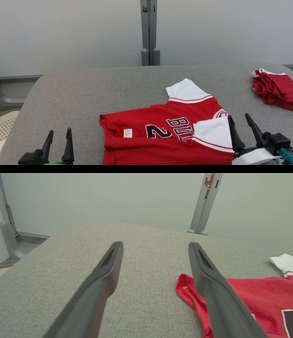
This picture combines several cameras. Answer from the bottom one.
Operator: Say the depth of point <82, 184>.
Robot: 74.4 cm.
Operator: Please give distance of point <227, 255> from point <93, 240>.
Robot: I get 32.8 cm.
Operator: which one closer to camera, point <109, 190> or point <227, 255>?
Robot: It's point <227, 255>.
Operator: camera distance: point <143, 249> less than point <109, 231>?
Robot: yep
